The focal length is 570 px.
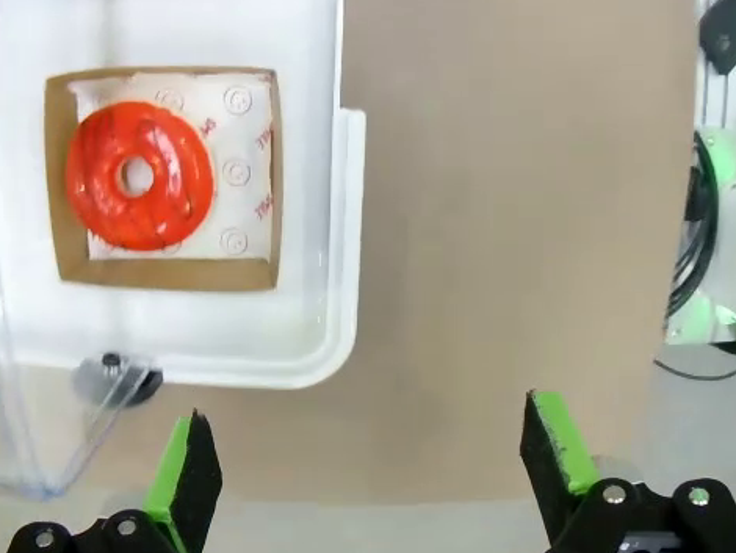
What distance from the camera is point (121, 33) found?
0.29 meters

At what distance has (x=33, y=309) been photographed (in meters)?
0.31

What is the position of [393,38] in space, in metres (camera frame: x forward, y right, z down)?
(0.332, 0.018, -0.147)

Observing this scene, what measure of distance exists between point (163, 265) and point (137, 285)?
21 mm

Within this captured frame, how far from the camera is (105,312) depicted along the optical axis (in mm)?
322

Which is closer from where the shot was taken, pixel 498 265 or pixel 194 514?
pixel 194 514

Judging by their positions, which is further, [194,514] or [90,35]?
[90,35]

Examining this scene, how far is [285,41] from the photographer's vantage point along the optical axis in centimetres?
31.2

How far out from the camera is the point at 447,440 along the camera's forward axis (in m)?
0.43

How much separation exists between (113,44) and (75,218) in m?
0.10

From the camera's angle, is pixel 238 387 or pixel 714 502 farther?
pixel 238 387

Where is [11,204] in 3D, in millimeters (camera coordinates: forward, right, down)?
(298, -217, -43)

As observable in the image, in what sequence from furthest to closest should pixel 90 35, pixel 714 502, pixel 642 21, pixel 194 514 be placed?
1. pixel 642 21
2. pixel 90 35
3. pixel 194 514
4. pixel 714 502

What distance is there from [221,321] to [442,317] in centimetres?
15.5

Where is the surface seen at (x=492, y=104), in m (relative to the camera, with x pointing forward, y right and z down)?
(0.362, 0.085, -0.113)

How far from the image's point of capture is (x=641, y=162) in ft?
1.31

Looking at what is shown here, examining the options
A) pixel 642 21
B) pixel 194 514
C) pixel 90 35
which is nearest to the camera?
pixel 194 514

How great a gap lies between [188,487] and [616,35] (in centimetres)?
40.4

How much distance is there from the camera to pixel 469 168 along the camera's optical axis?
1.222 ft

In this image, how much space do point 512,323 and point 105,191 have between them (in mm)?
295

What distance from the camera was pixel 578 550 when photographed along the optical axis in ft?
0.28

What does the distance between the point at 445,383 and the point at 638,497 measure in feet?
1.04

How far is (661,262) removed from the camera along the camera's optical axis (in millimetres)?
425
